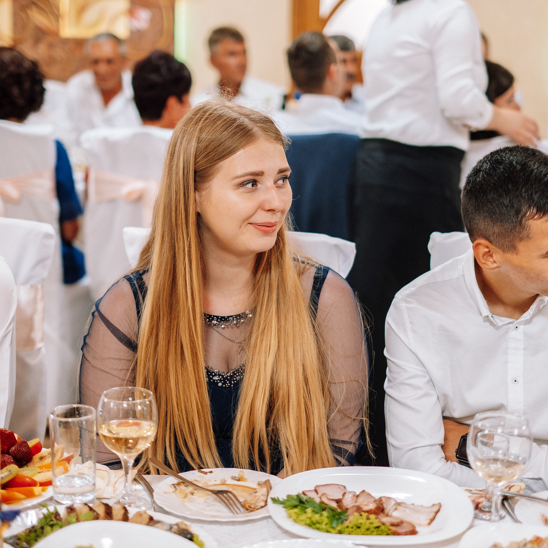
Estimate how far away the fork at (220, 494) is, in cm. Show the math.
Edges: (152, 456), (245, 511)
Real span ≈ 15.1 cm
Span in the image = √((245 - 152)² + (511 - 456)²) = 108 px
Focal length ≈ 1210 px
Depth = focal length × real span / span in the image = 1210 × 15.1 / 108 = 169.2 cm
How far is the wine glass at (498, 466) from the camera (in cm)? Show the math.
Edges: (504, 412), (490, 521)
Real span ≈ 14.4 cm
Span in the image = √((504 - 490)² + (521 - 412)²) = 110 px
Depth = focal length × real span / span in the image = 1210 × 14.4 / 110 = 158.4 cm
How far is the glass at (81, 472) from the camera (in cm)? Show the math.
Edges: (72, 403), (72, 503)
Real span ≈ 13.8 cm
Span in the image = 503 - 403 = 100 px
Depth = focal length × real span / span in the image = 1210 × 13.8 / 100 = 167.0 cm
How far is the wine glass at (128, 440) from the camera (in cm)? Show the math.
Edges: (128, 386), (128, 505)
Real span ≈ 16.3 cm
Span in the image = 505 - 386 = 119 px
Depth = focal length × real span / span in the image = 1210 × 16.3 / 119 = 165.7 cm
